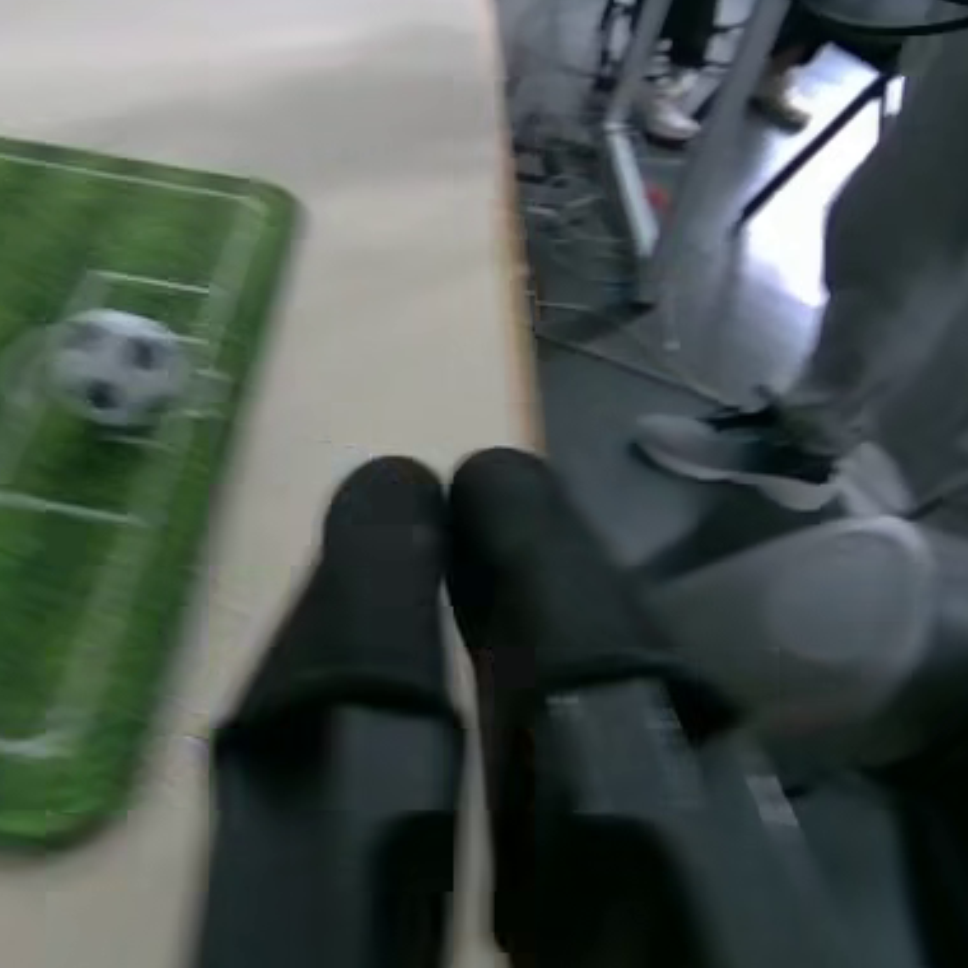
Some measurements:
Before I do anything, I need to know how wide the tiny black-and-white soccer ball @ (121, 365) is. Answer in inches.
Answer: approx. 1.1 inches
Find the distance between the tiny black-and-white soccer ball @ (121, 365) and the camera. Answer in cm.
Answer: approx. 19.3 centimetres
